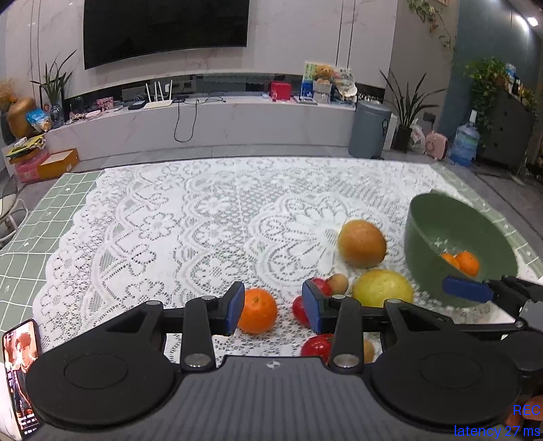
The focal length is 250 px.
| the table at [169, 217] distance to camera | 38.6 centimeters. |
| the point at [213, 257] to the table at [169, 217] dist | 12.0 centimeters. |
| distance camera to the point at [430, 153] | 195.8 centimeters. |
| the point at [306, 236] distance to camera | 37.2 centimeters. |
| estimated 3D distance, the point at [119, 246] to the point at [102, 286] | 7.4 centimeters. |
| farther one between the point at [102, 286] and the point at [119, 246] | The point at [119, 246]. |
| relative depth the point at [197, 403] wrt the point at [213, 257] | -28.2 centimeters. |
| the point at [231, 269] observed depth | 31.3 centimeters. |
